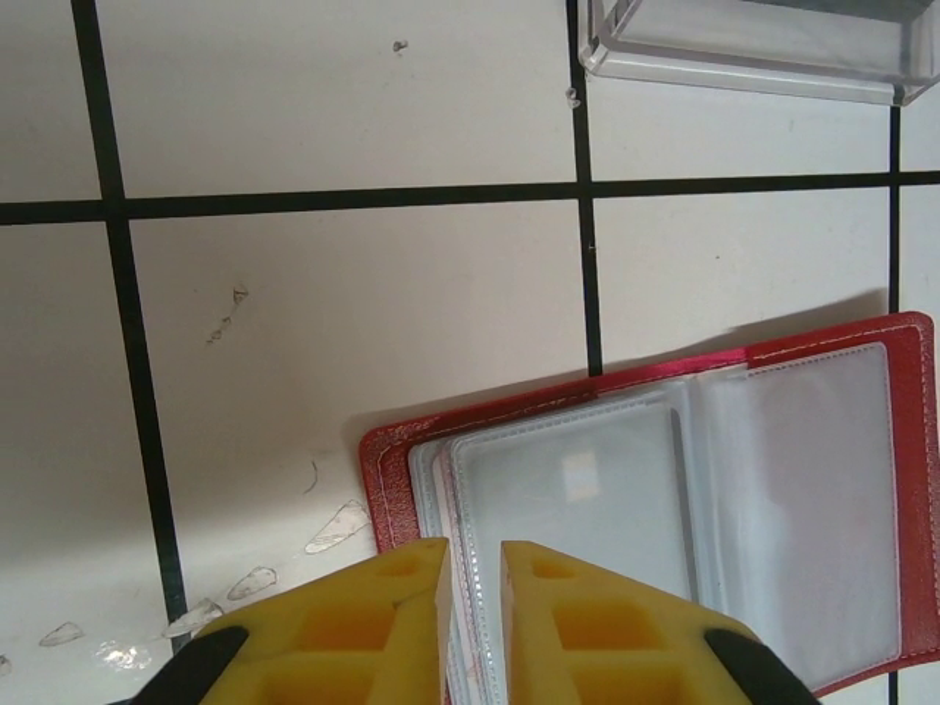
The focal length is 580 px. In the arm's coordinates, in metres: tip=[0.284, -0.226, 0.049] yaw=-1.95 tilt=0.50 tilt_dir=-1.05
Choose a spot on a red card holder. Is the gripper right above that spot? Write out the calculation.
Red card holder: at (837, 353)
Where the gripper would land: (419, 497)
Error right in the image ≈ 0.114 m
Error up in the image ≈ 0.030 m
Image right, in the arm's axes = (cos(yaw), sin(yaw)) = (cos(-1.95), sin(-1.95)) = (-0.370, -0.929)
Image up, in the arm's axes = (-sin(yaw), cos(yaw)) = (0.929, -0.370)
Move = error right × image right + error up × image up = 0.114 × (-0.370, -0.929) + 0.030 × (0.929, -0.370) = (-0.014, -0.117) m
Target = tip + move = (0.284, -0.226) + (-0.014, -0.117) = (0.270, -0.343) m
Distance to move = √((-0.014)² + (-0.117)²) = 0.118 m
Lined up (within 0.02 m)? 0.118 ≥ 0.02, so no
